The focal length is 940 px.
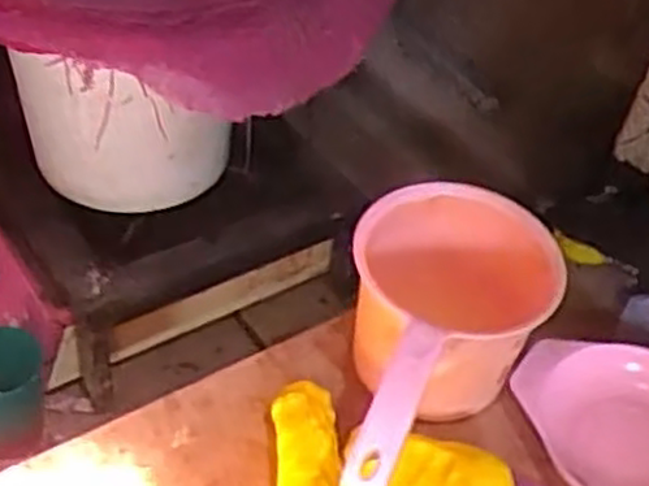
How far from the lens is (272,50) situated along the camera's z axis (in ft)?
2.23

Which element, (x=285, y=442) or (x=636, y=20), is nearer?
(x=285, y=442)

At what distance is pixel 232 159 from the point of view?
0.94 m

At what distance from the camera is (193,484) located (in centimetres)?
62.7

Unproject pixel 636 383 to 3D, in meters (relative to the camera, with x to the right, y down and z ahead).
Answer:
(0.234, 0.106, 0.697)

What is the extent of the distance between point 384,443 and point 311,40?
0.33m

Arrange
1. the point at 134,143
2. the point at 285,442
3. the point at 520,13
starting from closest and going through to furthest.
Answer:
the point at 285,442 < the point at 134,143 < the point at 520,13

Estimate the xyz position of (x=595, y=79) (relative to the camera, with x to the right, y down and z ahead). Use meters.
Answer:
(0.304, -0.183, 1.053)

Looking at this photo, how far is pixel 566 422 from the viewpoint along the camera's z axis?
672 millimetres

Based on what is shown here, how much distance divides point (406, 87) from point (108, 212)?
41.8cm

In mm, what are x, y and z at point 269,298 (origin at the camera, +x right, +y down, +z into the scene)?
(-60, 61, 1031)

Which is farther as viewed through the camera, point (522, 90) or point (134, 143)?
point (522, 90)

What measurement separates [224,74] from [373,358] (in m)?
0.23

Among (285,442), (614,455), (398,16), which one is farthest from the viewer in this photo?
(398,16)

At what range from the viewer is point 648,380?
2.283 ft

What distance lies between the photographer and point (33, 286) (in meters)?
0.88

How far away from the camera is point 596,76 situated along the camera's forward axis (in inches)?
41.36

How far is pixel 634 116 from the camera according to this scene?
2.678ft

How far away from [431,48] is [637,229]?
0.47 meters

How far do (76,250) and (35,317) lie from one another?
0.10 m

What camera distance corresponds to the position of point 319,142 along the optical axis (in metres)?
1.19

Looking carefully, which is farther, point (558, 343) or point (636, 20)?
point (636, 20)

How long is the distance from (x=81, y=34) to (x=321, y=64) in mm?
181
